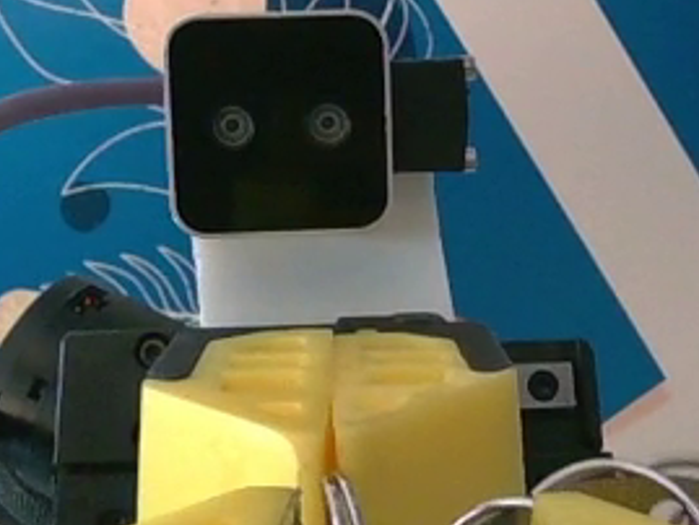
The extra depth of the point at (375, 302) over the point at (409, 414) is 83 millimetres.
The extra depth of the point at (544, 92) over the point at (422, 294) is 564 millimetres.
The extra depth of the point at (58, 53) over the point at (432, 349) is 563 millimetres.
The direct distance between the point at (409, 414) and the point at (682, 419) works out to 742 millimetres.
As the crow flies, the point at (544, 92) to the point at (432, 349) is 637 millimetres.
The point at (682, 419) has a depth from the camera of 808 millimetres.
